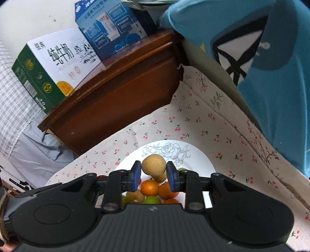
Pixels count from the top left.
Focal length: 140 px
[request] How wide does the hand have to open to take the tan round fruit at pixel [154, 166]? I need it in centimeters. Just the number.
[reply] 2.5
